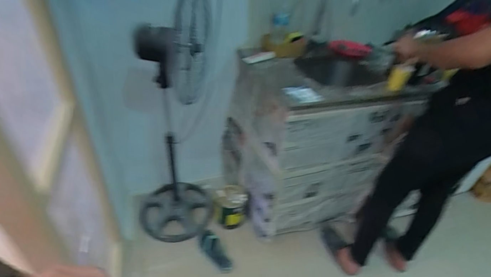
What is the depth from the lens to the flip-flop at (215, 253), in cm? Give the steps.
Edge pixels: (201, 233), (231, 269)
True size across the line of sight ≈ 25.9 cm
Apparent size = √((231 − 201)² + (269 − 233)²) = 47 px
Focal length ≈ 270 px
Distance = focal length × true size ÷ apparent size = 270 × 25.9 ÷ 47 = 148.8 cm
